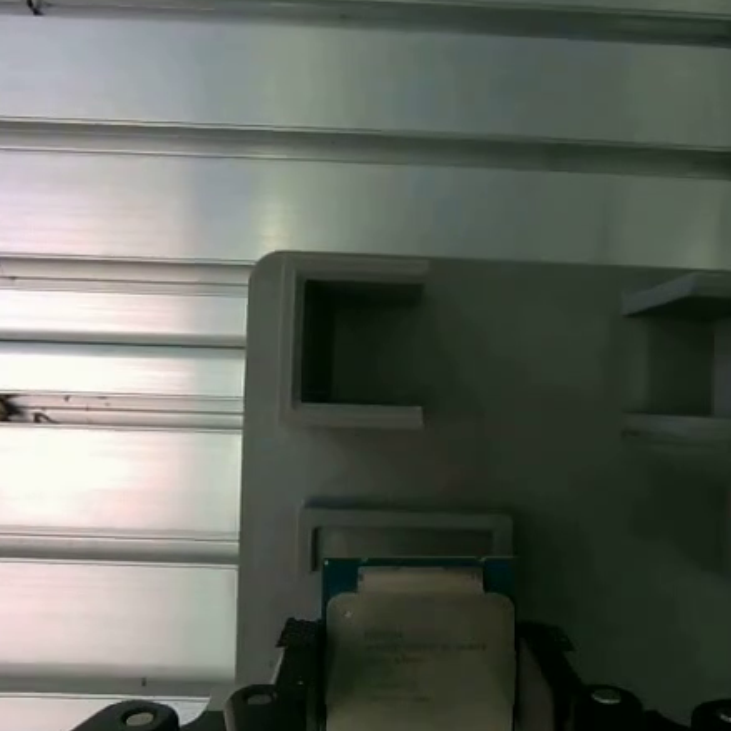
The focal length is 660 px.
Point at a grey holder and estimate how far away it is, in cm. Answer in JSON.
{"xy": [726, 347], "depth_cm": 18.2}
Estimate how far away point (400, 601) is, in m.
0.143
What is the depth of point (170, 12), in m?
0.192
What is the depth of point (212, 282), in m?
0.193
